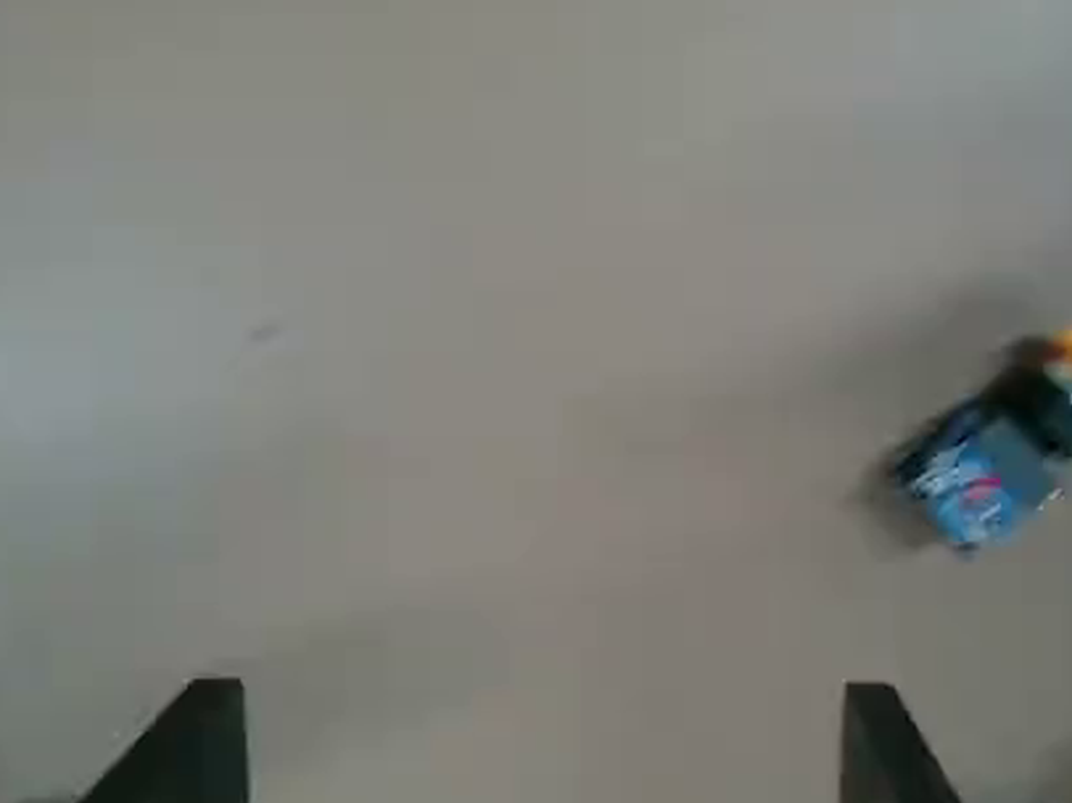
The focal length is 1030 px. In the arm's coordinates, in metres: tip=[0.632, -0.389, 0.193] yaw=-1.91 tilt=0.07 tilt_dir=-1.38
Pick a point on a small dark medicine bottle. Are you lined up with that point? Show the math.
Small dark medicine bottle: pixel (988, 458)
Spot straight below the gripper: (553, 464)
Offset right in the image ≈ 0.140 m
Offset up in the image ≈ 0.005 m
Image right, in the arm's axes = (cos(yaw), sin(yaw)) = (cos(-1.91), sin(-1.91)) = (-0.333, -0.943)
Image up, in the arm's axes = (-sin(yaw), cos(yaw)) = (0.943, -0.333)
Move = offset right × image right + offset up × image up = 0.140 × (-0.333, -0.943) + 0.005 × (0.943, -0.333) = (-0.042, -0.134) m
Target = tip + move = (0.632, -0.389) + (-0.042, -0.134) = (0.590, -0.523) m
Distance to move = √((-0.042)² + (-0.134)²) = 0.140 m
Lined up (within 0.02 m)? 0.140 ≥ 0.02, so no
